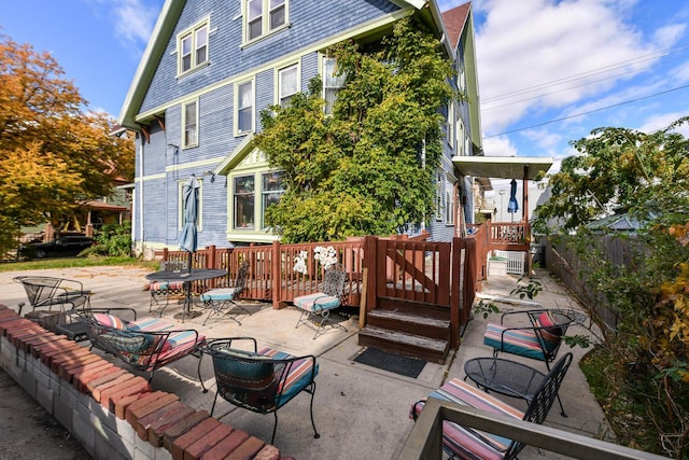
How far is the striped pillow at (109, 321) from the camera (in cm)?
361.7
